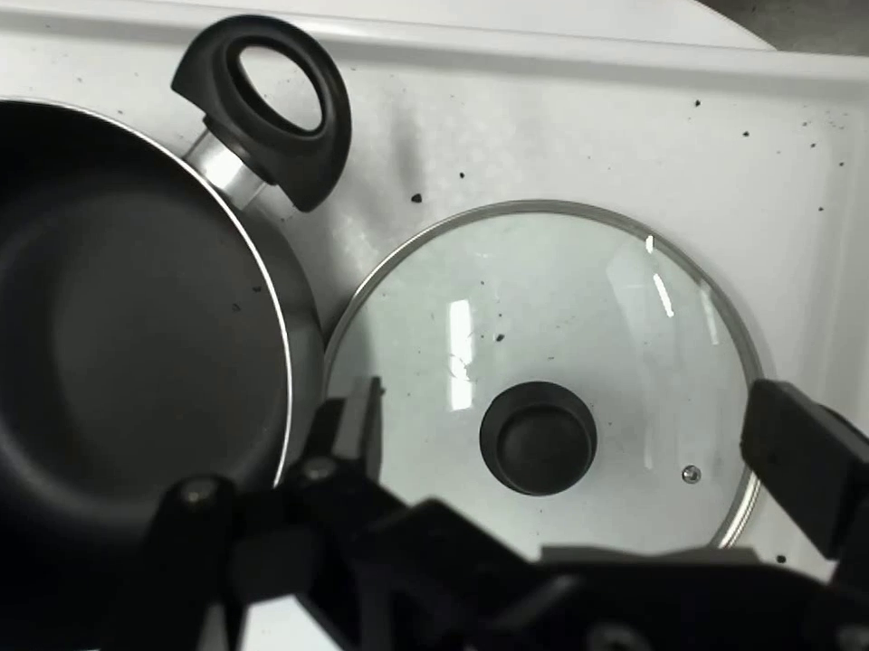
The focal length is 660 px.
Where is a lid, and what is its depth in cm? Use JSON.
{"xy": [549, 335], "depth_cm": 37.1}
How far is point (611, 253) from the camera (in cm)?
36.5
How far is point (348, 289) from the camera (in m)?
0.379
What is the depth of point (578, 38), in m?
0.346
